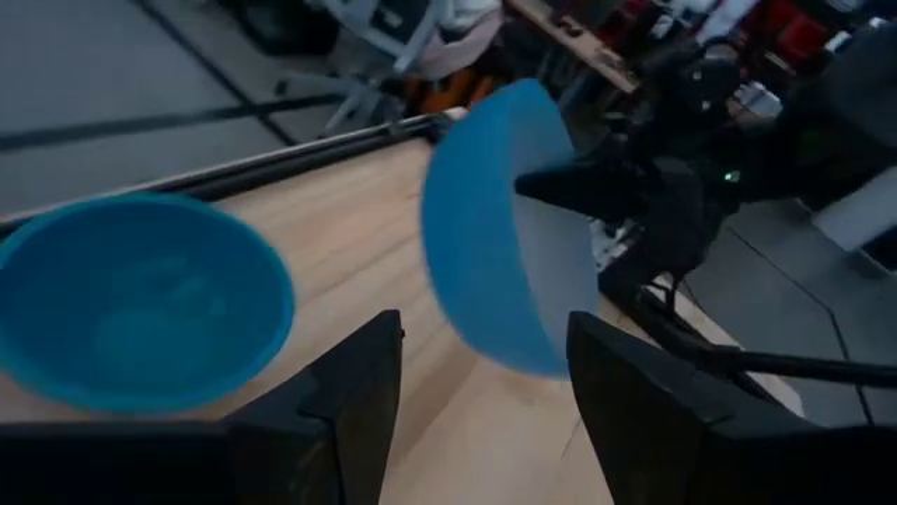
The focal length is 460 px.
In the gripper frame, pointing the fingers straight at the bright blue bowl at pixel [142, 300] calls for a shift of 8.7 inches left and 3.0 inches down.
